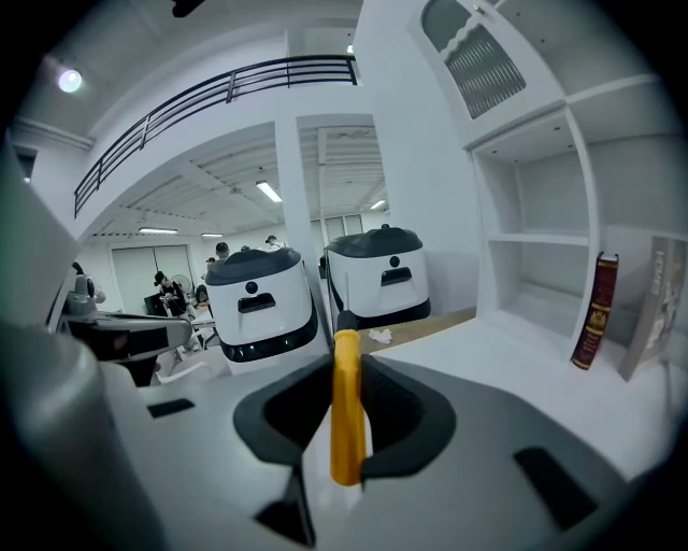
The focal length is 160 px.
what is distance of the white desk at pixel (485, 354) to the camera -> Approx. 286 millimetres
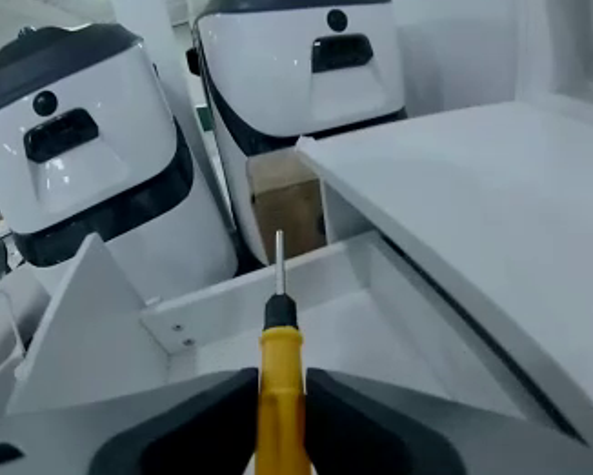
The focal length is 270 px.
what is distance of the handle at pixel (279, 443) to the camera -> Approx. 94 millimetres
